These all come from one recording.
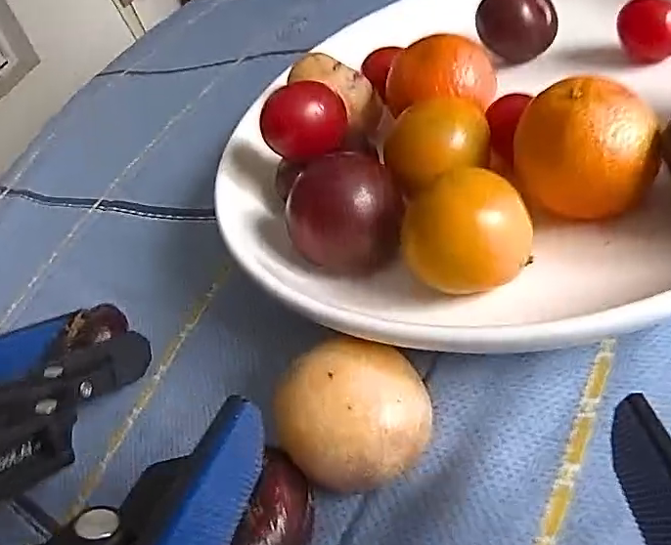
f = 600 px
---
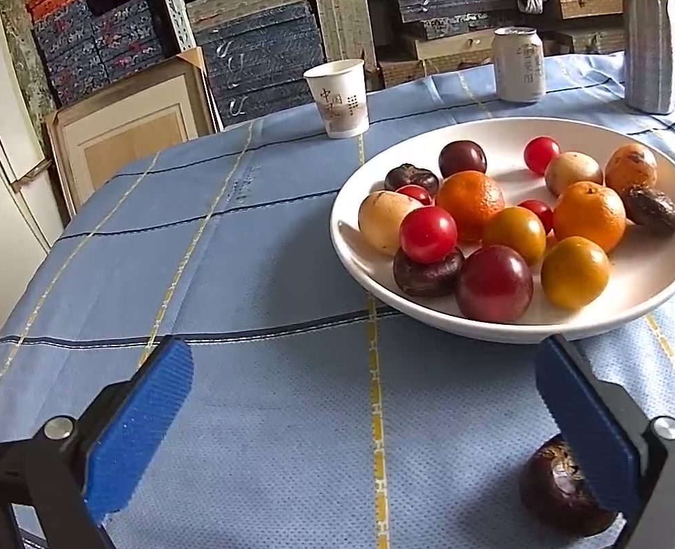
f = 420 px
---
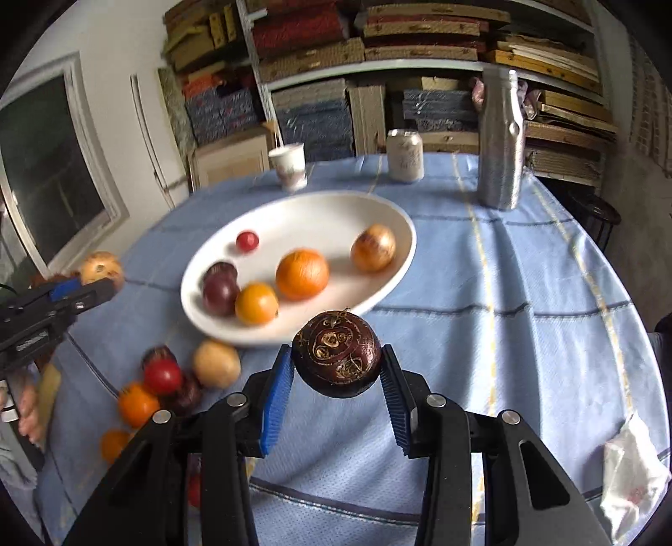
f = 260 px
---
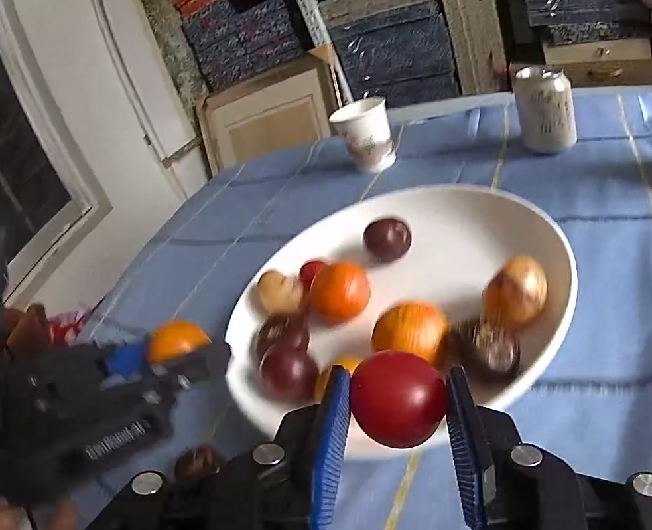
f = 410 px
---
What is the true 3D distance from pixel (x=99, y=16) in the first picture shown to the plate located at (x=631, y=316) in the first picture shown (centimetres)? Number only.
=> 158.1
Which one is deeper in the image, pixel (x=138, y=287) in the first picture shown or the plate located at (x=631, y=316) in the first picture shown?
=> pixel (x=138, y=287) in the first picture shown
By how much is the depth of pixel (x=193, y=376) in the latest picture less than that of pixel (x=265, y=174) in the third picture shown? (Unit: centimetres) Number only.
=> 41.0
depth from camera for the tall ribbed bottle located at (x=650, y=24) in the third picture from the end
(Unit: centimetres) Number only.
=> 30.6
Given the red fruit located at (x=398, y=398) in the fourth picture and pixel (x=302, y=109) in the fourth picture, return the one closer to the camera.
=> red fruit located at (x=398, y=398) in the fourth picture
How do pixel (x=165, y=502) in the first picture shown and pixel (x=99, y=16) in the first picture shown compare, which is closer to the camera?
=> pixel (x=165, y=502) in the first picture shown
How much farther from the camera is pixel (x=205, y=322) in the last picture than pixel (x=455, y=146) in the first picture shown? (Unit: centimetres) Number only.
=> 21.7
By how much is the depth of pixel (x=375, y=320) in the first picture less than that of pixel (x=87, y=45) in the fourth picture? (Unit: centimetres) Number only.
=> 104.3
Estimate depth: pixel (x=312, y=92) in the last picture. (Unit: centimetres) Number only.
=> 132.2
